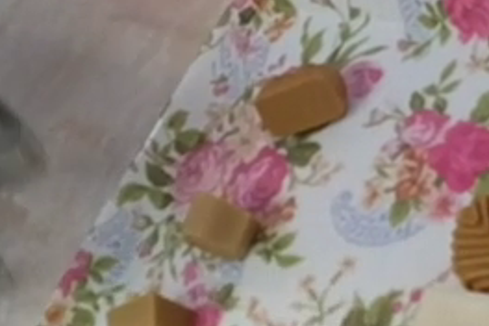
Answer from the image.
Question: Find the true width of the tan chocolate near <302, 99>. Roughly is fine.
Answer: 2 centimetres

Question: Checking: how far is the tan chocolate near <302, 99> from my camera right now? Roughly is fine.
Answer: 33 centimetres

